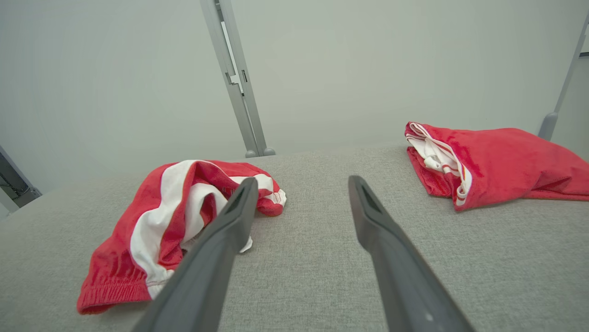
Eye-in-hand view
Query: Say how much deeper the spot at (493, 39) sits than the spot at (96, 224). Give it in inches. No need to be exact. Tell me briefly.
Result: Something like 10 inches.
Query: Is the spot at (466, 110) nearer to the camera than the spot at (357, 288), or the other way round? Answer in a sentence.
Result: I'd say the spot at (357, 288).
Query: which one is more distant the spot at (430, 304) or the spot at (452, 96)
Answer in a sentence.
Result: The spot at (452, 96) sits farther back.
Query: Compute the norm of the vector from the spot at (125, 229) to the spot at (430, 304). Give it in inches. No need to be exact. Tell me briefly.
Result: Somewhere around 10 inches.
Query: Report the point-to-point distance between the spot at (466, 110) and the spot at (493, 39). Give it in inches. No need to be exact. Tell me briefly.
Result: Around 8 inches, point to point.
